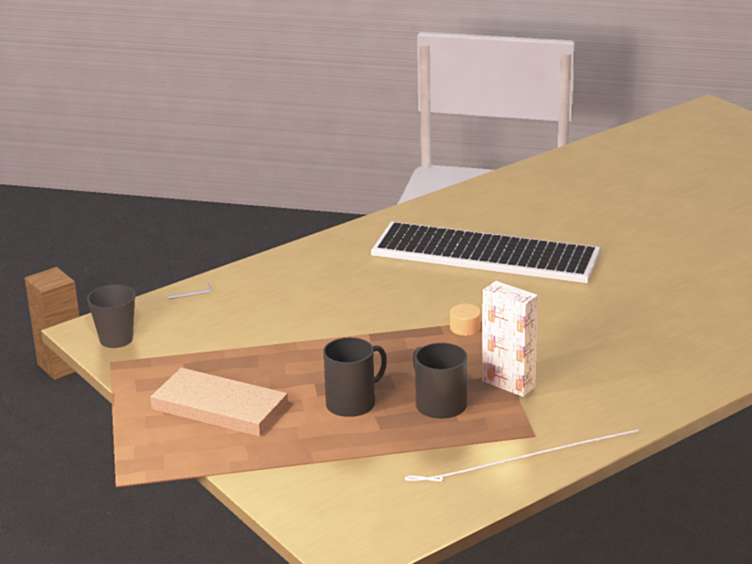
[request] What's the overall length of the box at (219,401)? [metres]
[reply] ~0.22 meters
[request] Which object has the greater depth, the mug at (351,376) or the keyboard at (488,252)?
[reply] the keyboard
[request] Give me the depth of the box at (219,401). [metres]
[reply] ~2.70 meters
